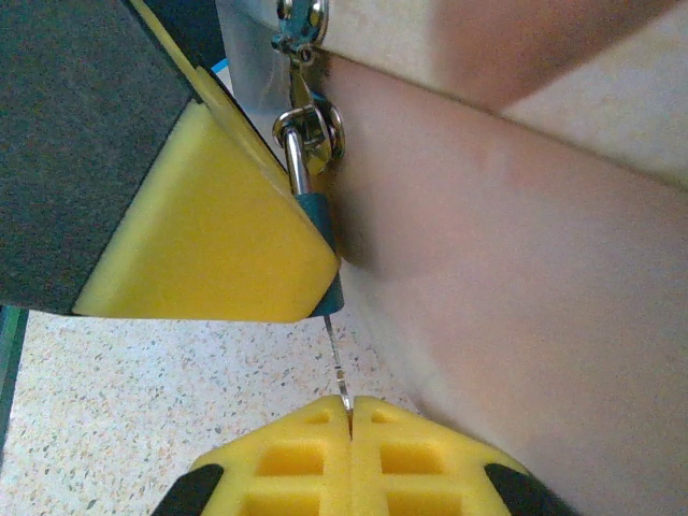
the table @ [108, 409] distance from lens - 24.1 centimetres
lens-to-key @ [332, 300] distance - 8.3 centimetres
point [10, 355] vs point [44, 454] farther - point [10, 355]
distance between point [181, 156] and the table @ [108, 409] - 23.9 centimetres
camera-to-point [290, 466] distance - 7.4 centimetres
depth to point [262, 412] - 19.6 centimetres
